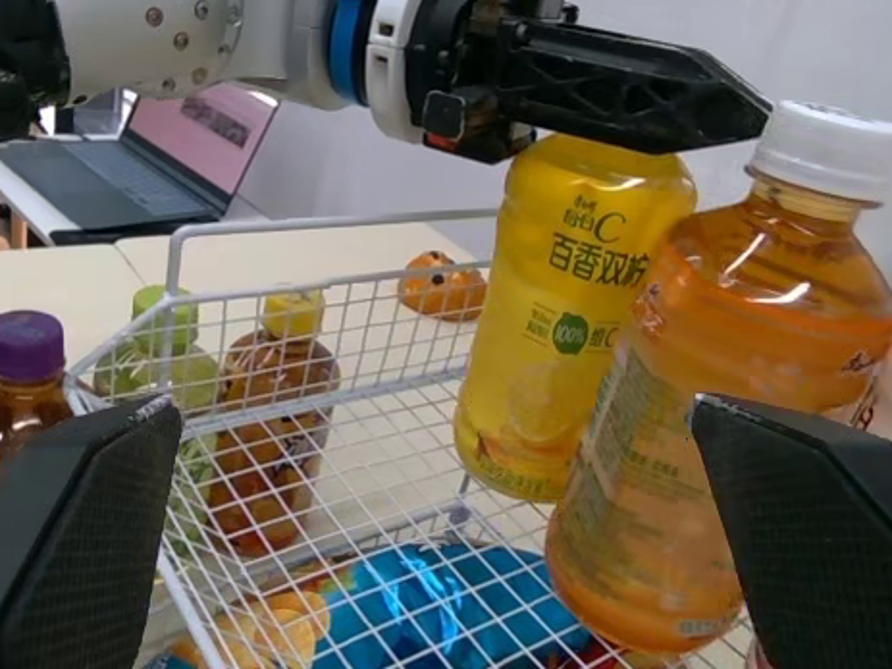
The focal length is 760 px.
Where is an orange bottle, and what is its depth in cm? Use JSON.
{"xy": [767, 305], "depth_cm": 15.9}
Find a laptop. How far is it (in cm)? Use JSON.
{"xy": [176, 166], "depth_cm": 119.9}
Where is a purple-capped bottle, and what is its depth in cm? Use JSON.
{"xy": [8, 403], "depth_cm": 30.4}
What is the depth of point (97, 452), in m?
0.075
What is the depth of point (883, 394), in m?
0.165
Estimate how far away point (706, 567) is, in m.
0.193
